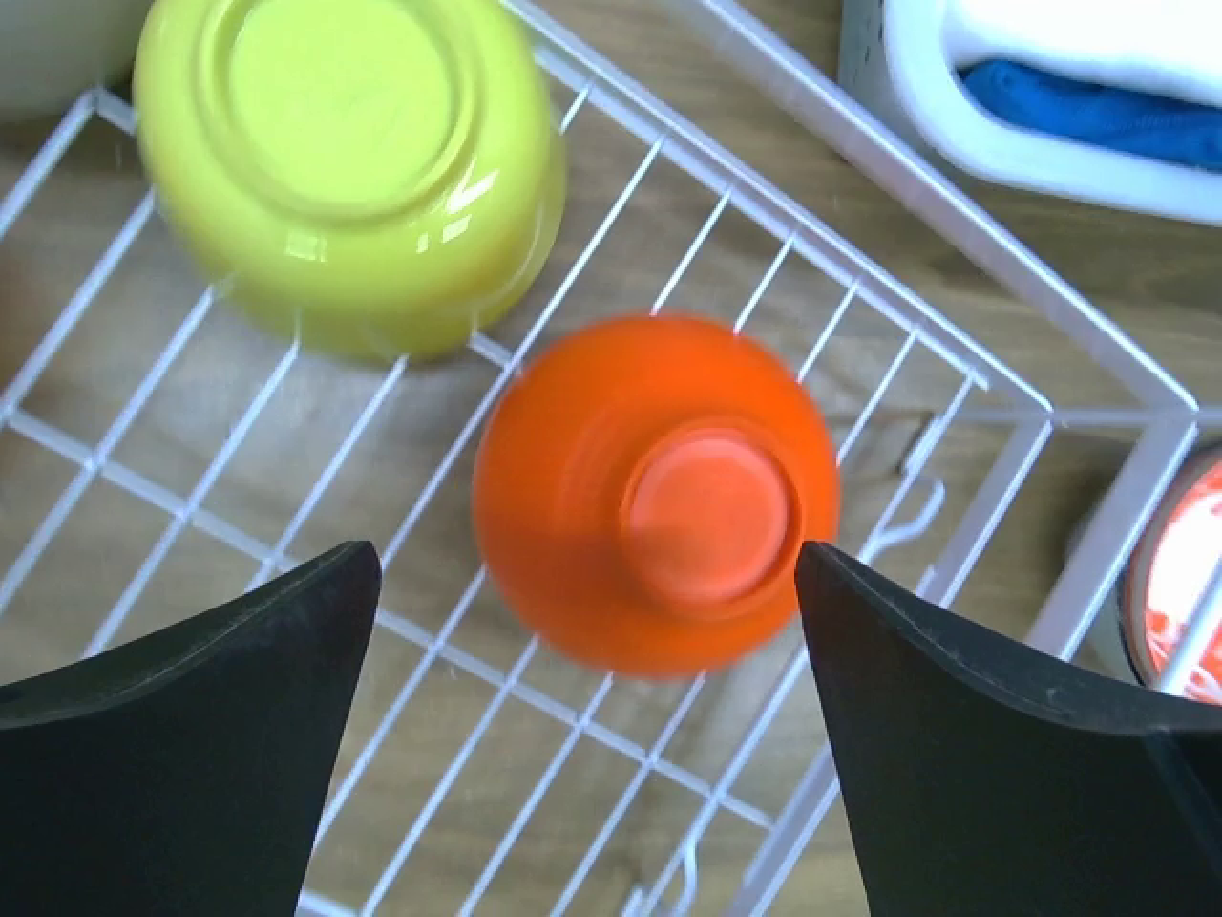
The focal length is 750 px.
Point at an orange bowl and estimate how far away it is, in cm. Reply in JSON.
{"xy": [655, 463], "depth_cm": 17.5}
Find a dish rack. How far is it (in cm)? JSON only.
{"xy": [587, 879], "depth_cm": 28.6}
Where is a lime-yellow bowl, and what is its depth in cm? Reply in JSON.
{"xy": [354, 157], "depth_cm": 16.4}
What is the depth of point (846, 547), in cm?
30.2
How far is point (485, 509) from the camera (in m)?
0.206
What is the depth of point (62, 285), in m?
0.236
